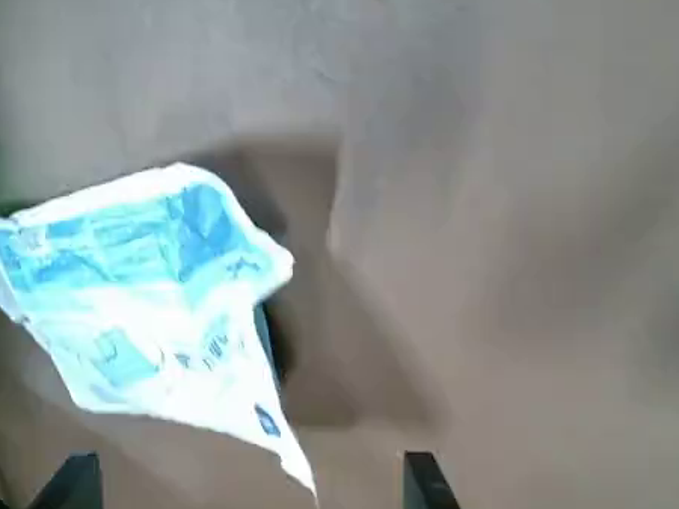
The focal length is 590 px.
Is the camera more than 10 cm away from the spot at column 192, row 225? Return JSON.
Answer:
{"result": true}
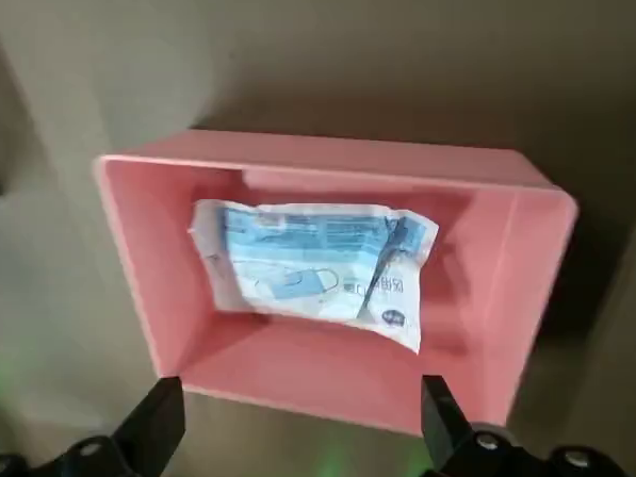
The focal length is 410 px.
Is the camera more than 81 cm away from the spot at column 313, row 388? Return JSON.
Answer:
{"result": false}
